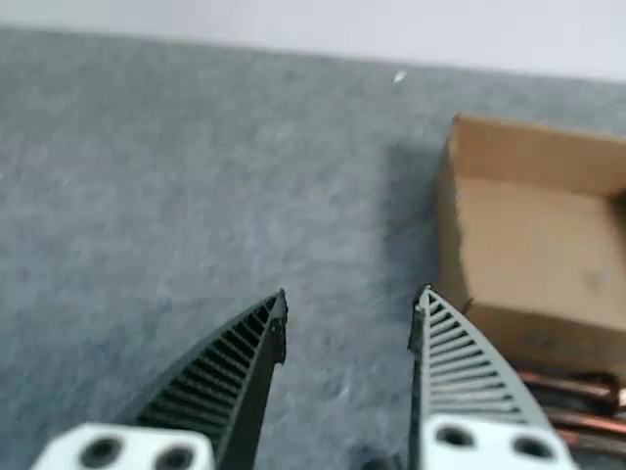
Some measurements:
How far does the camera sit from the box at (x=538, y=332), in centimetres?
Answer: Depth: 21.3 centimetres.
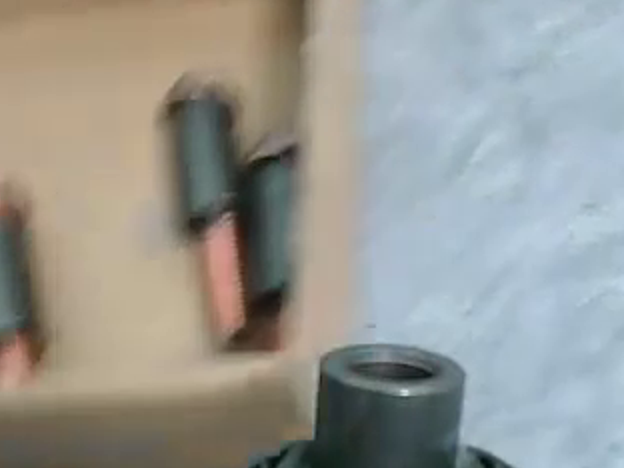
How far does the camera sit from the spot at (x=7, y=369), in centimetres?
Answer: Depth: 22.4 centimetres.
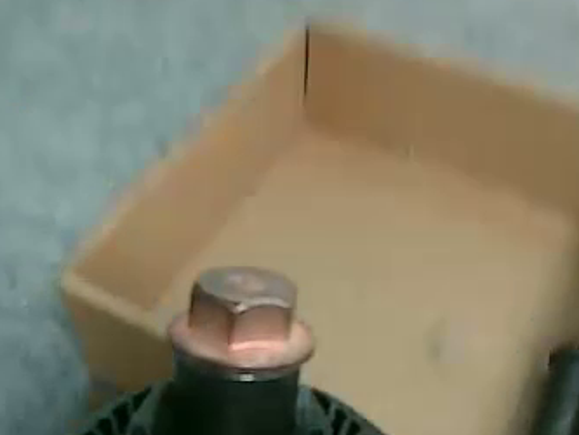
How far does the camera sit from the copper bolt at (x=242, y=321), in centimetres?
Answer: Depth: 10.7 centimetres.
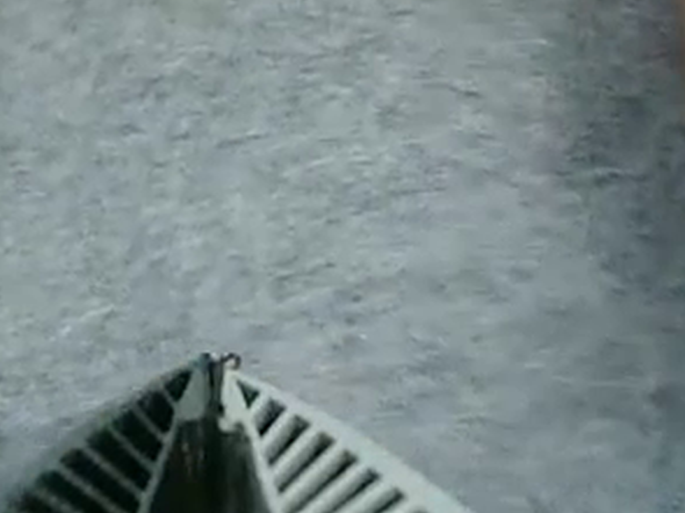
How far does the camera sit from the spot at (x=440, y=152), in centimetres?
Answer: Depth: 28.0 centimetres.
